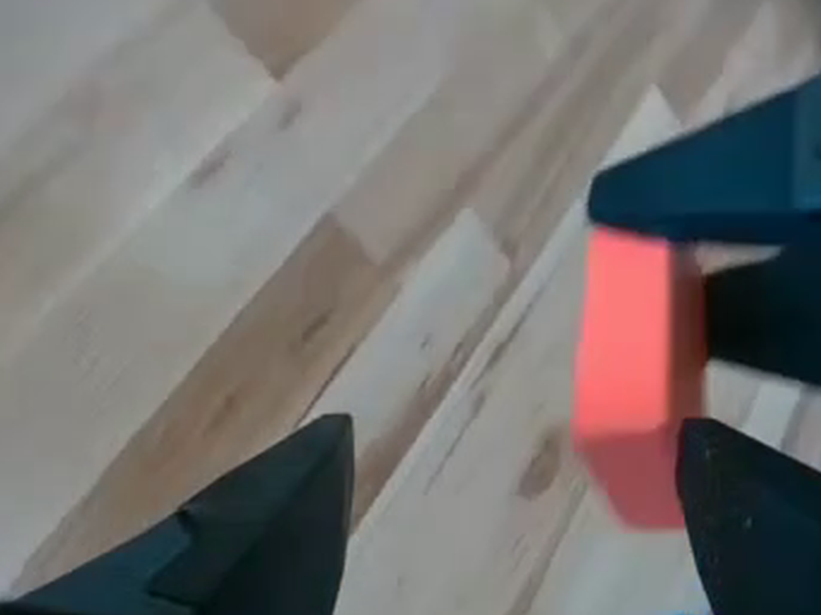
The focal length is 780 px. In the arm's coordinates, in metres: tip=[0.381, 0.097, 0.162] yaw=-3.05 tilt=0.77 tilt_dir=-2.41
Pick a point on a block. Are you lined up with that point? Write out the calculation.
Block: pixel (628, 410)
Going straight down, the gripper lands at: (158, 415)
Gap right in the image ≈ 0.015 m
Gap up in the image ≈ 0.006 m
Image right, in the arm's axes = (cos(yaw), sin(yaw)) = (cos(-3.05), sin(-3.05)) = (-0.996, -0.091)
Image up, in the arm's axes = (-sin(yaw), cos(yaw)) = (0.091, -0.996)
Move = gap right × image right + gap up × image up = 0.015 × (-0.996, -0.091) + 0.006 × (0.091, -0.996) = (-0.014, -0.007) m
Goal = tip + move = (0.381, 0.097) + (-0.014, -0.007) = (0.367, 0.090) m
Length of the move = √((-0.014)² + (-0.007)²) = 0.016 m
Lined up (within 0.02 m)? 0.016 < 0.02, so yes
